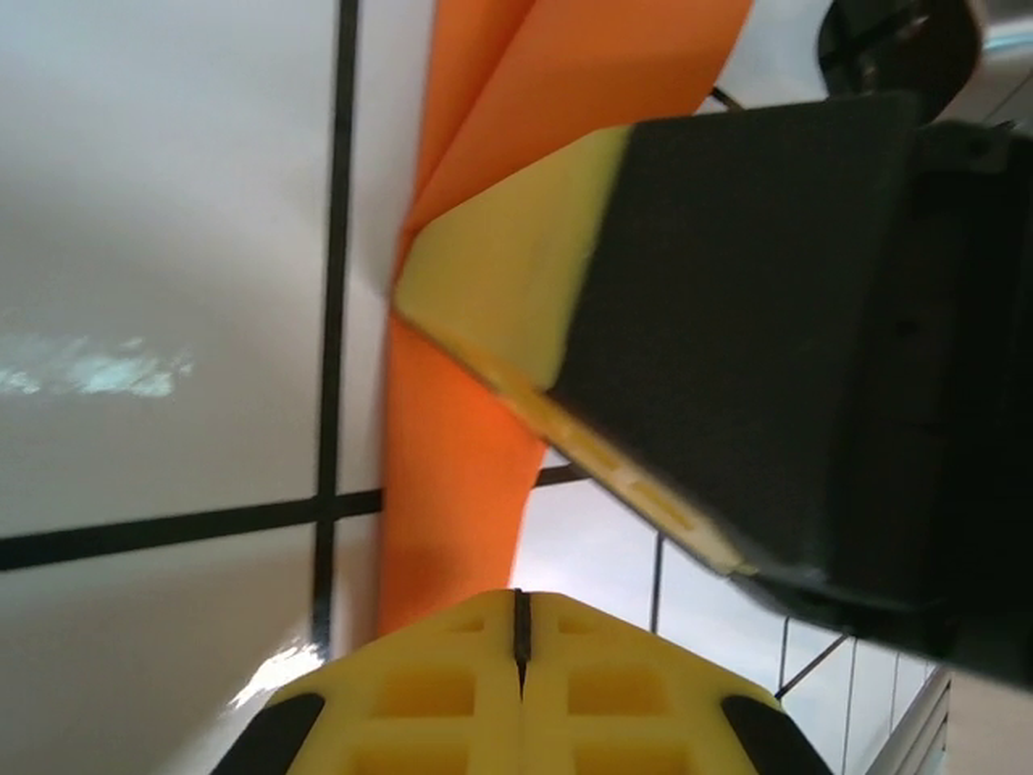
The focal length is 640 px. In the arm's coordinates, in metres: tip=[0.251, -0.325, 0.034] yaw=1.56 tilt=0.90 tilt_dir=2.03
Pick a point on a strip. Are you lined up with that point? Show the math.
Strip: pixel (460, 436)
Where the gripper would land, going straight down: (421, 582)
Error right in the picture ≈ 0.009 m
Error up in the picture ≈ 0.024 m
Picture right, in the arm's axes = (cos(yaw), sin(yaw)) = (cos(1.56), sin(1.56)) = (0.011, 1.000)
Picture up, in the arm's axes = (-sin(yaw), cos(yaw)) = (-1.000, 0.011)
Move = error right * picture right + error up * picture up = 0.009 * (0.011, 1.000) + 0.024 * (-1.000, 0.011) = (-0.024, 0.009) m
Goal = tip + move = (0.251, -0.325) + (-0.024, 0.009) = (0.227, -0.316) m
Length of the move = sqrt((-0.024)^2 + 0.009^2) = 0.026 m
Lined up (within 0.02 m)? 0.026 >= 0.02, so no
